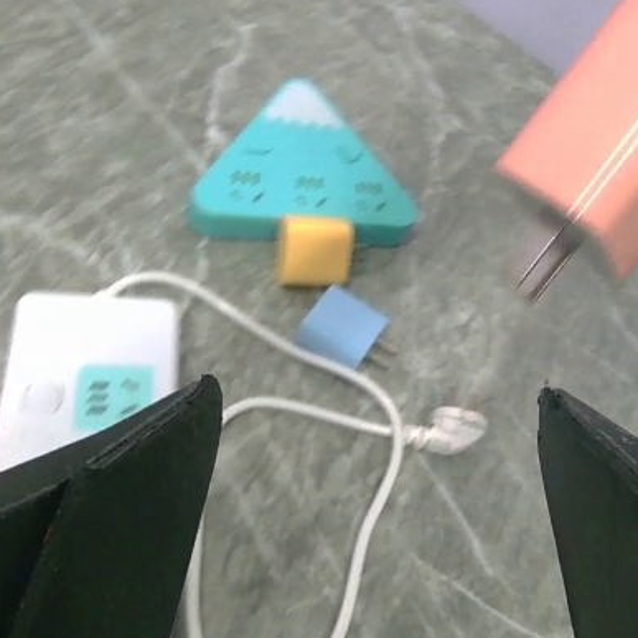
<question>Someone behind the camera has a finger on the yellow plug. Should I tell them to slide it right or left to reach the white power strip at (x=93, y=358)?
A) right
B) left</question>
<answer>B</answer>
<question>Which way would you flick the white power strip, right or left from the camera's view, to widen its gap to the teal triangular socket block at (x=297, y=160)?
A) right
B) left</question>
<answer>B</answer>
